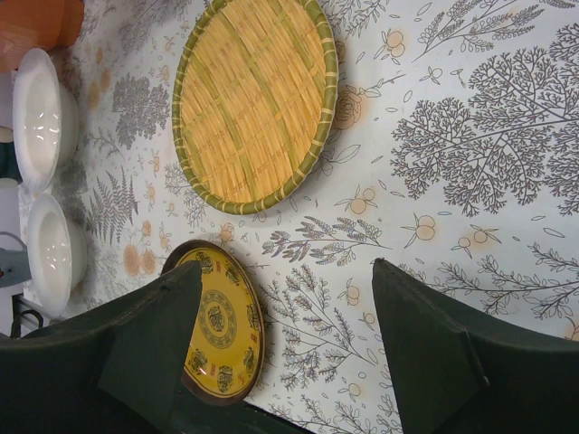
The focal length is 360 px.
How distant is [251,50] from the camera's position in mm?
280

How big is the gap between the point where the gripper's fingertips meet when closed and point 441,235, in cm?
10.8

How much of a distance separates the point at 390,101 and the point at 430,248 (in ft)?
0.31

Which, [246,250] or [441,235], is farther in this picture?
[246,250]

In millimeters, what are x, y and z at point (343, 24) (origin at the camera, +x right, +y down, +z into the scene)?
(36, -134, 241)

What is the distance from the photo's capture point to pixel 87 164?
507mm

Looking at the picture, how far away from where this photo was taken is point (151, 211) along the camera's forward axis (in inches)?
15.90

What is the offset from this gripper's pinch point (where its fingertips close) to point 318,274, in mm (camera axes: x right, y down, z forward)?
(23, 20, 114)

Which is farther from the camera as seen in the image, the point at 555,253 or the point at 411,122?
the point at 411,122

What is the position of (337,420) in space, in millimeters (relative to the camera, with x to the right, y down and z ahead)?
(35, 147, 259)

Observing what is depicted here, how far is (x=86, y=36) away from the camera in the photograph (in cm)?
49.0

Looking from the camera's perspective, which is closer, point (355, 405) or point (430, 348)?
point (430, 348)

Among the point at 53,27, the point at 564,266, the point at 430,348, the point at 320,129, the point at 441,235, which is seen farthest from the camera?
the point at 53,27

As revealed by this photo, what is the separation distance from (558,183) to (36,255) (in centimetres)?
67.5

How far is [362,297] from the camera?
0.793ft

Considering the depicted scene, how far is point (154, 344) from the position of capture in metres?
0.10

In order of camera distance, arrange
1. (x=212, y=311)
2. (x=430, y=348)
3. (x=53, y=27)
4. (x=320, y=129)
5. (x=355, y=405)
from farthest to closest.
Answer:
(x=53, y=27) → (x=212, y=311) → (x=355, y=405) → (x=320, y=129) → (x=430, y=348)

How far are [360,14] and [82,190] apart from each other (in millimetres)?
464

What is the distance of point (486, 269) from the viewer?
0.635 feet

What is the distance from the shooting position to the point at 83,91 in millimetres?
505

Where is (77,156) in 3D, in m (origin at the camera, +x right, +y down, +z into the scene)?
(-0.319, -0.096, 0.529)

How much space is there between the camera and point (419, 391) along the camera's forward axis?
0.10 meters

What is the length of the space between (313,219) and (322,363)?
0.11 metres

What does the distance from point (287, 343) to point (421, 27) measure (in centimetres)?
24.1

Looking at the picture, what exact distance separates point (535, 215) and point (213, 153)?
240mm

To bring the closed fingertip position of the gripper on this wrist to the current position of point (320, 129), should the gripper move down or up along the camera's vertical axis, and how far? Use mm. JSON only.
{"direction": "up", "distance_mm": 78}

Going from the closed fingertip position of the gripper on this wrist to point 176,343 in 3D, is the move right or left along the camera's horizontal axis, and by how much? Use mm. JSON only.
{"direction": "left", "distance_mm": 36}
